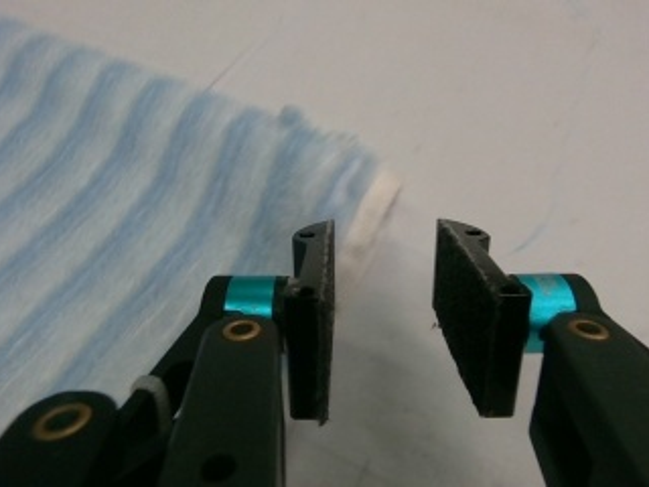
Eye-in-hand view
Estimate the distance from the camera to the spot at pixel (x=100, y=212). Give it in cm. Answer in JSON.
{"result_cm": 14.5}
The spot at pixel (x=570, y=443) and the spot at pixel (x=623, y=195): which of them is farther from the lens? Answer in JSON.
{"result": "spot at pixel (x=623, y=195)"}
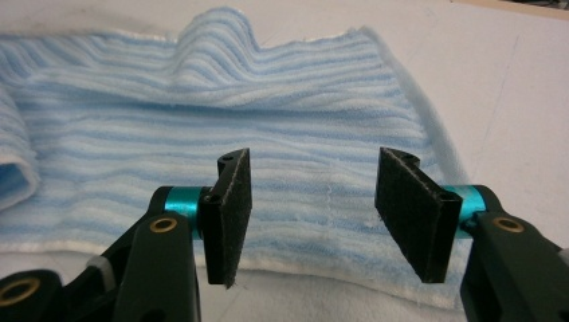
Estimate the distance from the camera to the spot at pixel (x=242, y=112). Give it in cm. Answer in JSON.
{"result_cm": 21.6}
The spot at pixel (x=509, y=28) and the spot at pixel (x=501, y=188): which of them is farther from the lens? Answer in JSON.
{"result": "spot at pixel (x=509, y=28)"}
